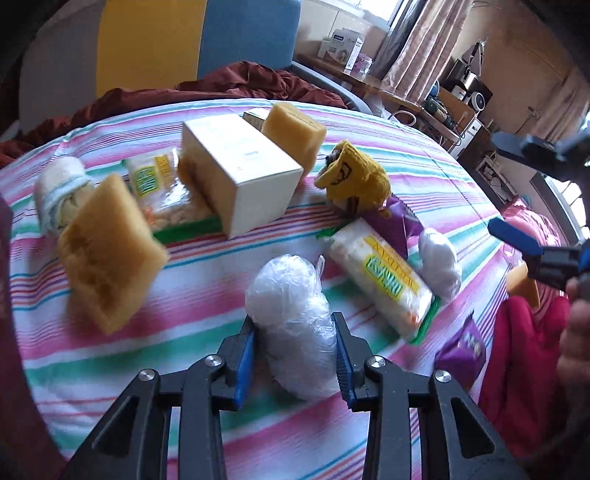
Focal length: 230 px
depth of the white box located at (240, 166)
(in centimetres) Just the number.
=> 13
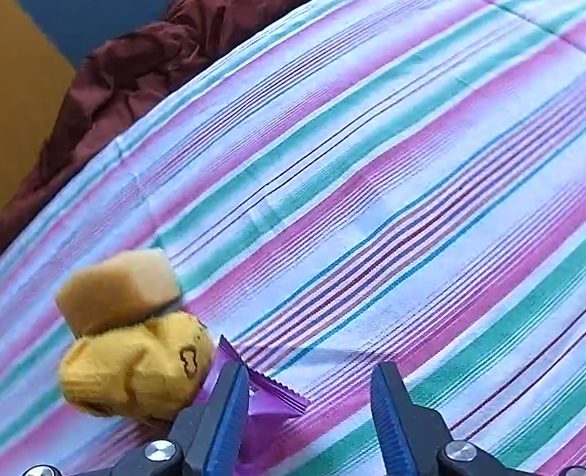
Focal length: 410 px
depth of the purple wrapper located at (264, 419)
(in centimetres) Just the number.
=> 16
